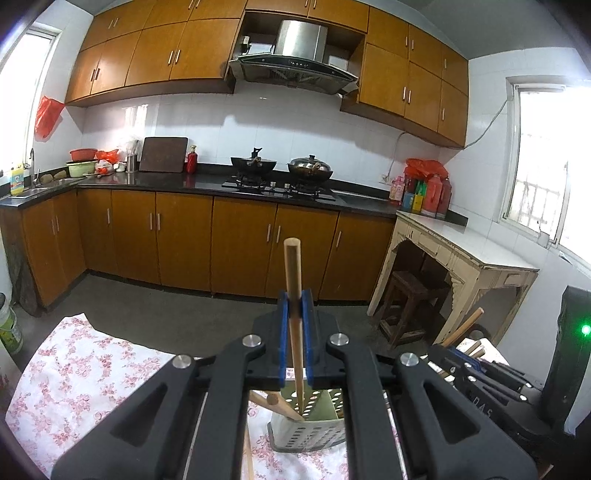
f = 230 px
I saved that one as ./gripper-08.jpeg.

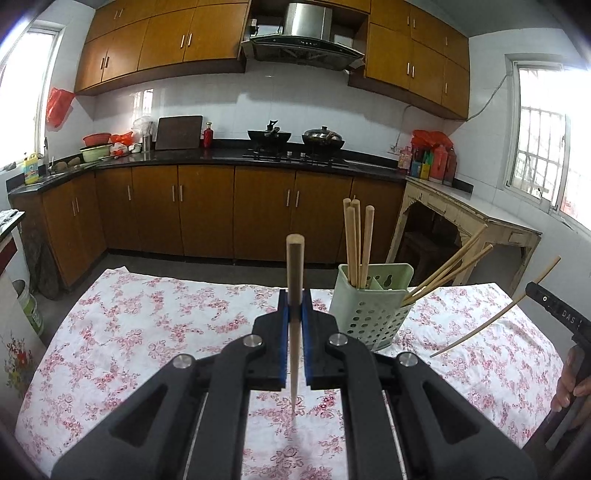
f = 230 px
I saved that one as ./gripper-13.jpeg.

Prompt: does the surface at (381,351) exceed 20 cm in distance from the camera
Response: yes

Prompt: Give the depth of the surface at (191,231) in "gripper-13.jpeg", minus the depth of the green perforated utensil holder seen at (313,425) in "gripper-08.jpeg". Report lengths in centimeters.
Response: 127.8 cm

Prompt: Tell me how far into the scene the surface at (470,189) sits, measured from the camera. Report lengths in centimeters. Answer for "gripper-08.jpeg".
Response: ~147.0 cm

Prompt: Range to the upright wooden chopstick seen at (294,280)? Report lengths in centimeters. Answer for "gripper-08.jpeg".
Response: ~10.8 cm

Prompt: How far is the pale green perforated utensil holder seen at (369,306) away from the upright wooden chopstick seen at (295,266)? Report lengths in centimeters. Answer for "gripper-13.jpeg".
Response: ~22.8 cm

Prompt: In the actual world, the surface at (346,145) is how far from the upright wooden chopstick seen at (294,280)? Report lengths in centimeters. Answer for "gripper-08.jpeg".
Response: ~188.7 cm

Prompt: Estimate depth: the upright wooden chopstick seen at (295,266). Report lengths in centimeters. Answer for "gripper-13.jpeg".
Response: ~9.6 cm

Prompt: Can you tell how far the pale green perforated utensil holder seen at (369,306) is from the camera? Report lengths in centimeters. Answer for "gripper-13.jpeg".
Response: ~28.5 cm

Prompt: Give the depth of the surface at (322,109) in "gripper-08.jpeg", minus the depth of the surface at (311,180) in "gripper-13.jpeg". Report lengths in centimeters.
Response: 22.5 cm

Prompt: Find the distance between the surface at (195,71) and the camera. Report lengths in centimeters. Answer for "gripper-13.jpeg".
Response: ~131.8 cm

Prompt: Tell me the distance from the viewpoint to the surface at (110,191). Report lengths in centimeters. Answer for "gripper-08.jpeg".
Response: ~110.1 cm

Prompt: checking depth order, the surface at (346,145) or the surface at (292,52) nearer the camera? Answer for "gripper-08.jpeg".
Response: the surface at (292,52)

